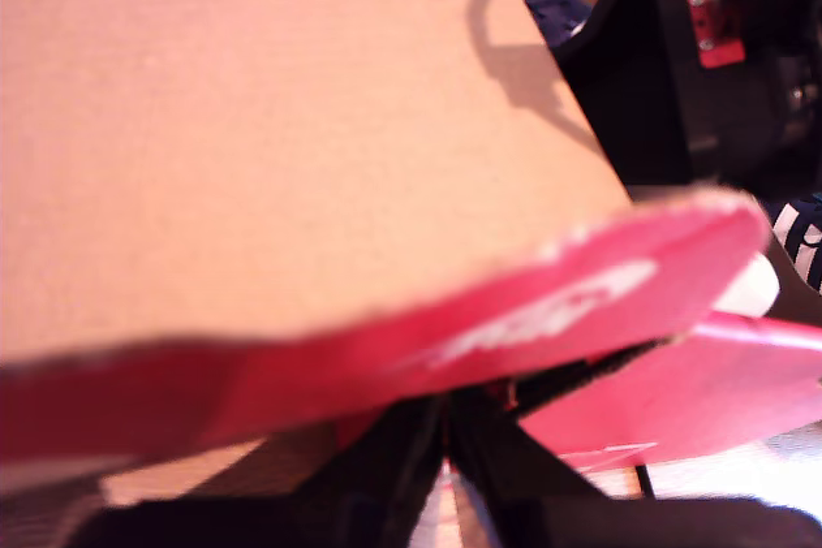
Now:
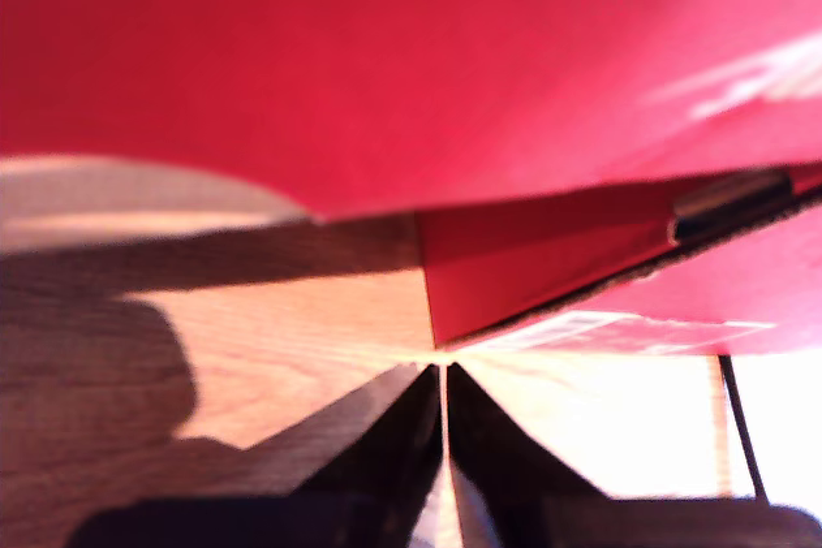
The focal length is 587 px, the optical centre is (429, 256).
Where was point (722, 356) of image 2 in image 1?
[638, 466]
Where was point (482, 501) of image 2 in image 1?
on the gripper
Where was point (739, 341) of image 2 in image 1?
[641, 454]
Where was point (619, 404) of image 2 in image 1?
hidden
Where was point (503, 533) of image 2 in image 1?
on the gripper
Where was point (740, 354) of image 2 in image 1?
[651, 464]
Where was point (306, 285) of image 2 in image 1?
[215, 460]
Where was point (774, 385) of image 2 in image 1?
[691, 488]
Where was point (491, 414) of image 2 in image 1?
on the gripper
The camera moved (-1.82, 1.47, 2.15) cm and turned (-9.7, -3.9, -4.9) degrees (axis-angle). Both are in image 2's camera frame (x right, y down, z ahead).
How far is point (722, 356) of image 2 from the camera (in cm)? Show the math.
Same point in image 1: (638, 466)
Lens distortion: small
With the camera's turn undone = (638, 466) rotated by (9.7, 3.9, 4.9) degrees = (659, 381)
Shift in x = 659 - 722 = -63 px
Pixels from centre = 659 - 429 = 230 px
Depth = (focal length · move right - pixels from centre · move ahead) / shift = (587 · (-1.82) - 230 · 2.15) / (-63) = (-1068.34 - 494.5) / (-63) = -1562.84 / (-63) = 24.8 cm
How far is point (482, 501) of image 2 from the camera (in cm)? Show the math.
Same point in image 1: it moves with the camera, so can't triangulate
Estimated depth ≈ 8.5 cm
